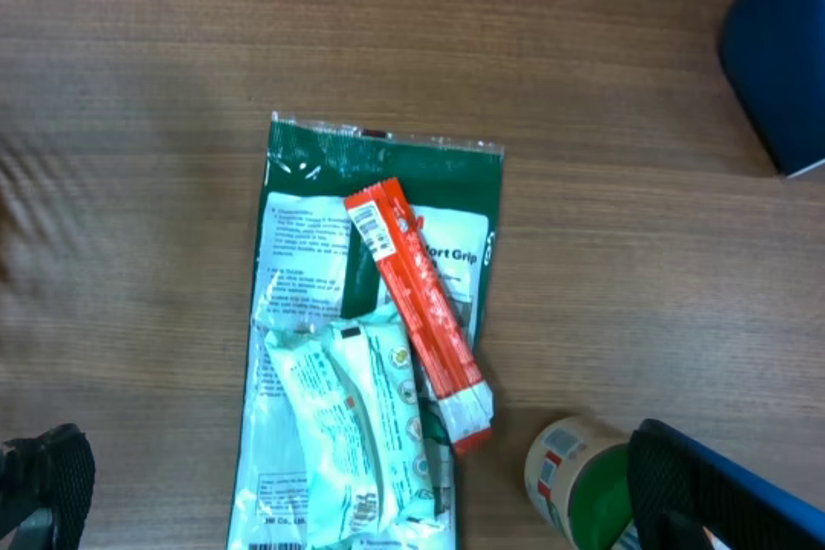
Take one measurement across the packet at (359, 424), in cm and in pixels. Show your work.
Physical size: about 6.3 cm
Edge pixels: (299, 437), (419, 412)
Size in pixels = sqrt((419 - 299)^2 + (437 - 412)^2) = 123 px
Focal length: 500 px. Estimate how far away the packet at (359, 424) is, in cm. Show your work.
Depth = focal length * physical size / size in pixels = 500 * 6.3 / 123 = 25.6 cm
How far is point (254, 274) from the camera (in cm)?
28.2
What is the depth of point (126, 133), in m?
0.291
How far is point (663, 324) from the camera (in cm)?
31.1
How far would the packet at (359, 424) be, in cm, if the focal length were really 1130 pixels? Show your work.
Depth = focal length * physical size / size in pixels = 1130 * 6.3 / 123 = 57.9 cm
